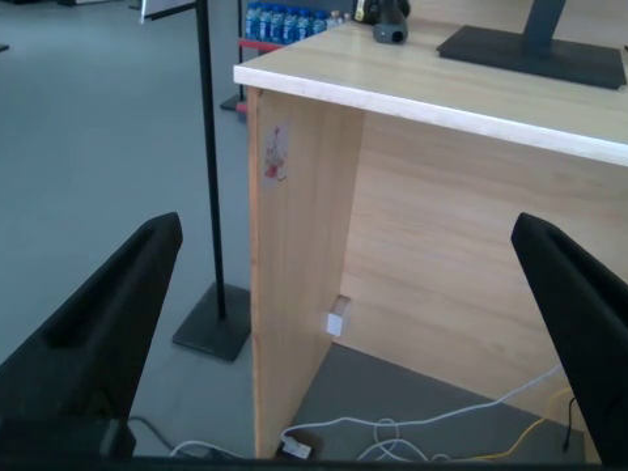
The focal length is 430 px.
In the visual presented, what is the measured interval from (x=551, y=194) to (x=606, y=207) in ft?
0.324

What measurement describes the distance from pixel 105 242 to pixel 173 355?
68.4cm

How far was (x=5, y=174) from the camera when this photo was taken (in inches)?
80.55

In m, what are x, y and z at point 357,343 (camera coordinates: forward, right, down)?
(1.240, 0.128, 0.321)

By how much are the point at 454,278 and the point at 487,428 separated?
1.387 feet

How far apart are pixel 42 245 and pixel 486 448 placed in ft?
5.584

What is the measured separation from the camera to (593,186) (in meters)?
0.778

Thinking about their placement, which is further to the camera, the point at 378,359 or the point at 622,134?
the point at 378,359

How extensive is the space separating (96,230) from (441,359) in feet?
4.689

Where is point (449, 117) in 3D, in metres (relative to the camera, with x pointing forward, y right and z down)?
(0.389, 0.124, -0.108)

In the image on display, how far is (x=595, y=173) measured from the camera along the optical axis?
765mm

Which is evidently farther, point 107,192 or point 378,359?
point 107,192

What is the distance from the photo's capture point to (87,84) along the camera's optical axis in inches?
112.91

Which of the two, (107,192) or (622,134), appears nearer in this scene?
(622,134)

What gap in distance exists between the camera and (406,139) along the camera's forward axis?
0.863m

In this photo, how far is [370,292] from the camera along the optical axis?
1.115 m

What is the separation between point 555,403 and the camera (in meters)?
1.078

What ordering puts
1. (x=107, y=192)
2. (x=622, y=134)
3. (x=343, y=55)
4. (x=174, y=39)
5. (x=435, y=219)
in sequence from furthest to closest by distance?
1. (x=174, y=39)
2. (x=107, y=192)
3. (x=435, y=219)
4. (x=343, y=55)
5. (x=622, y=134)

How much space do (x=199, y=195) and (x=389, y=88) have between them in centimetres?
162.4

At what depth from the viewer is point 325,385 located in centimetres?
116.1

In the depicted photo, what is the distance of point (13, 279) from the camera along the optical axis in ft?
4.977

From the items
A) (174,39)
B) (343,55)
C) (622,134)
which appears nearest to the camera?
(622,134)

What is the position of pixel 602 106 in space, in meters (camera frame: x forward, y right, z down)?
(0.439, 0.302, -0.135)
